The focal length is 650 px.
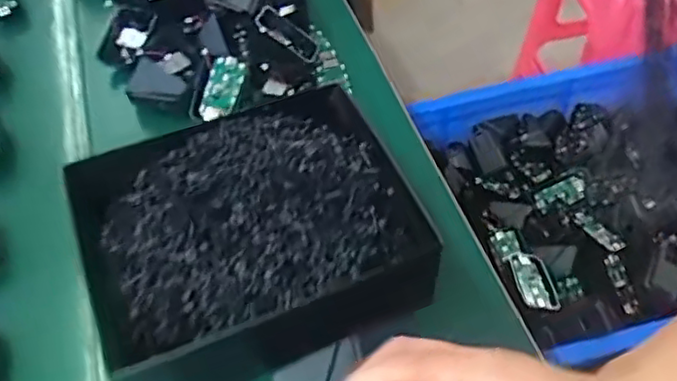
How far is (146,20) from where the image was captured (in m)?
0.673

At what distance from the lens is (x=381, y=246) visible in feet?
1.518

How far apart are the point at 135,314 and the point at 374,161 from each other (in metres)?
0.206

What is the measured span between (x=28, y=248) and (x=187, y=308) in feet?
0.689

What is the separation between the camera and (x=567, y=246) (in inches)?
28.89

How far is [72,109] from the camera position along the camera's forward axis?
0.632 meters

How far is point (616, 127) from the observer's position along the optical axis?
922 millimetres

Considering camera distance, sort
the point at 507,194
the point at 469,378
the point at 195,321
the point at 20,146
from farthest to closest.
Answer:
the point at 507,194 > the point at 20,146 > the point at 195,321 > the point at 469,378

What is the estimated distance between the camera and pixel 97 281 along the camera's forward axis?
471mm

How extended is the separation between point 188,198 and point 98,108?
25.9 cm

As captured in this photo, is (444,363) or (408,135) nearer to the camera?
(444,363)

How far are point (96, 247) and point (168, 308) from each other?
0.270 feet

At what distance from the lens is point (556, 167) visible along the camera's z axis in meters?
0.882

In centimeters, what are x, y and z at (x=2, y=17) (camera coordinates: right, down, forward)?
(-37.5, -19.3, 73.4)

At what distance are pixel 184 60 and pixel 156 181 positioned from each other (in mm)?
210

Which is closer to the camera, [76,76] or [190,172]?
[190,172]

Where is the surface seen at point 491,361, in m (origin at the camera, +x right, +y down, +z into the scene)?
(0.071, 0.080, 0.305)

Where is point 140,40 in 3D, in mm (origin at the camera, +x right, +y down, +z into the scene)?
(-205, -156, 678)

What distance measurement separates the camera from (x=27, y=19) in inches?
29.30

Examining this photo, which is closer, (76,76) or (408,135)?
(76,76)

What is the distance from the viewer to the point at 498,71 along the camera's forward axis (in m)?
1.682

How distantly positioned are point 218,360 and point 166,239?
0.088 metres

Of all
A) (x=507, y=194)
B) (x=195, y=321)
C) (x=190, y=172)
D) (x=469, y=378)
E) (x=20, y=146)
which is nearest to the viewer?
(x=469, y=378)
